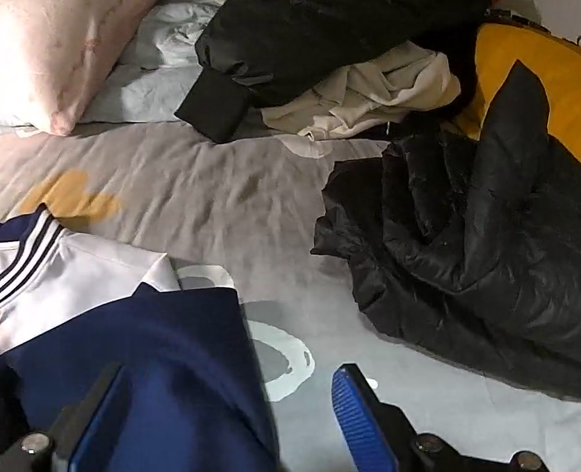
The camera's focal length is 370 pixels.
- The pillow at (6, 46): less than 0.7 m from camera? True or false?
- true
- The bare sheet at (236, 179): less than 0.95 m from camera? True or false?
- true
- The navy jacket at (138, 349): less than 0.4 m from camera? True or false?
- true
